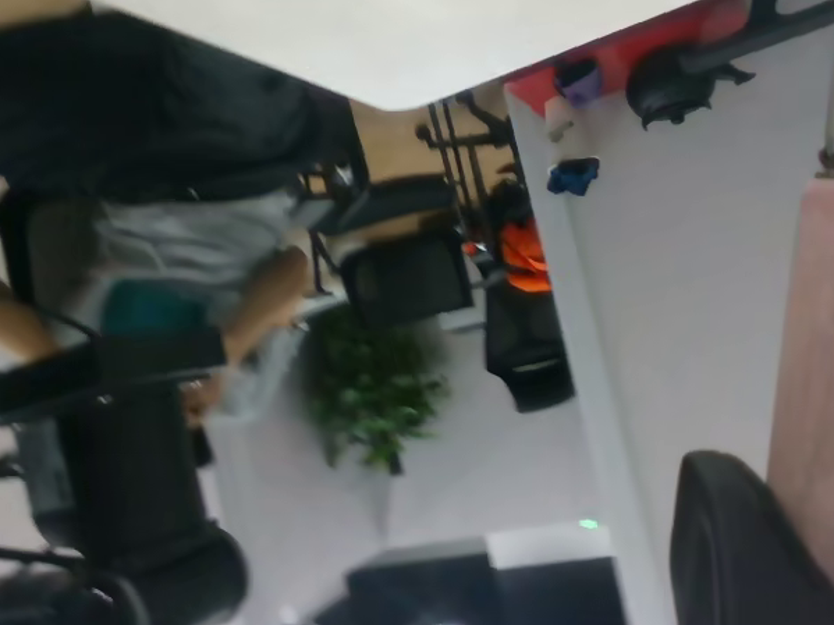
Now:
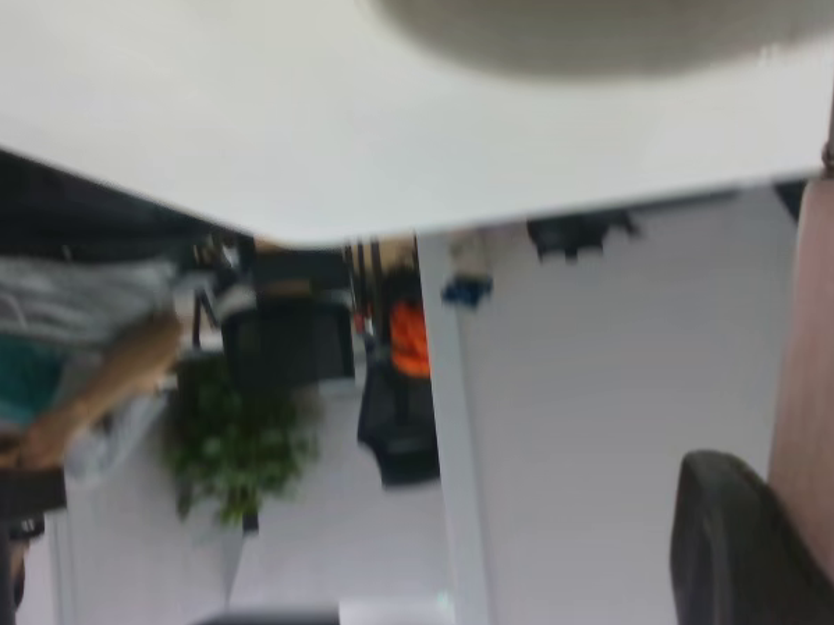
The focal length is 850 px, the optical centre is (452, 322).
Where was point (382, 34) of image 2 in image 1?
out of view
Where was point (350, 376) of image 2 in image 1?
[469, 306]
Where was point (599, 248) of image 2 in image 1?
[706, 106]
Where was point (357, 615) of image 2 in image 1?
[508, 547]
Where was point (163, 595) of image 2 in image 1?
[325, 539]
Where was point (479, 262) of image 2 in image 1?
[582, 145]
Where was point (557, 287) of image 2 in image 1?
[667, 157]
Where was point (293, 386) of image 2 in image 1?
[416, 319]
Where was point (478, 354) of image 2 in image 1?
[594, 239]
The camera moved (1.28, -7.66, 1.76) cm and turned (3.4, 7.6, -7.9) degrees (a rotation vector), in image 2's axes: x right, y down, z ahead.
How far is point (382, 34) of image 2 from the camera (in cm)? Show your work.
Match in image 1: out of view, so can't triangulate
Depth ~ 29.2 cm
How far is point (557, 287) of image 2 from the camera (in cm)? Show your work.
Match in image 1: (667, 157)
Lens distortion: small
Without the rotation = (667, 157) rotated by (-3.4, -7.6, 7.9) degrees = (566, 235)
Parallax in y = 235 - 287 = -52 px
Pixels from centre = 235 - 322 = -87 px
Depth = (focal length * move down - pixels from centre * move ahead) / parallax = (850 * (-7.66) - (-87) * 1.76) / (-52) = (-6511 - (-153.12)) / (-52) = -6357.88 / (-52) = 122.3 cm
